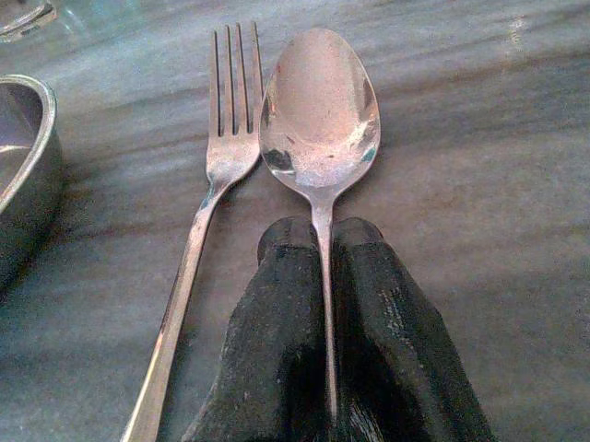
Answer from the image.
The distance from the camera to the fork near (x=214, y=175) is twelve centimetres.
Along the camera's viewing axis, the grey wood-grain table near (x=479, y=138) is eleven centimetres out.
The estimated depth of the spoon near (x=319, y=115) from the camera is twelve centimetres.
